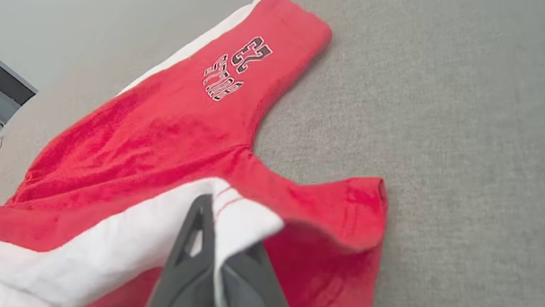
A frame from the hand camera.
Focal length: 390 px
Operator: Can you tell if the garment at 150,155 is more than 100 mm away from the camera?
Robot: yes
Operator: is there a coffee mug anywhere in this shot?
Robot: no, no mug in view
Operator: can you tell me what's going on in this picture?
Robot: a dark gripper is pinching the white part of a red and white piece of clothing that's lying on a grey fabric surface.
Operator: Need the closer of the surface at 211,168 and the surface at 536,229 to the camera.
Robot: surface at 536,229
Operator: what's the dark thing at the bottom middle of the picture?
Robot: a gripper's jaws
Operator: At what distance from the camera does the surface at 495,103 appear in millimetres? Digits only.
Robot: 200
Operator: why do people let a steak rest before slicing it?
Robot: so it keeps more of its juices
